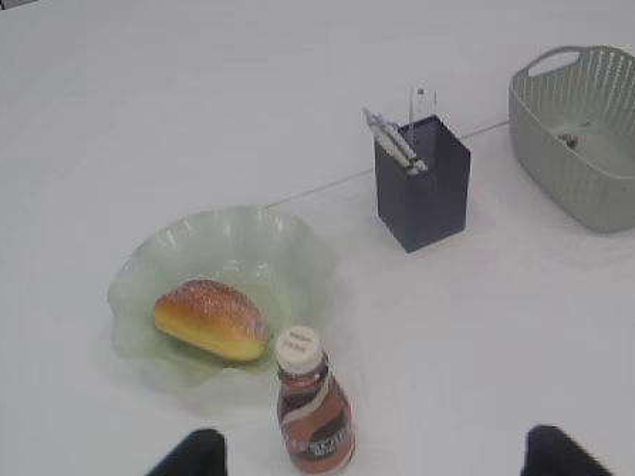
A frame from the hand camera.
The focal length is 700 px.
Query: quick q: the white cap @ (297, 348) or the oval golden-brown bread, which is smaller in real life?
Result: white cap
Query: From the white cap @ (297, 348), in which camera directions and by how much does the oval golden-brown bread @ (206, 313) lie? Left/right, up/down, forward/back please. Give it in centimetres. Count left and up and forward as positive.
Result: +9.6, +2.0, +15.7
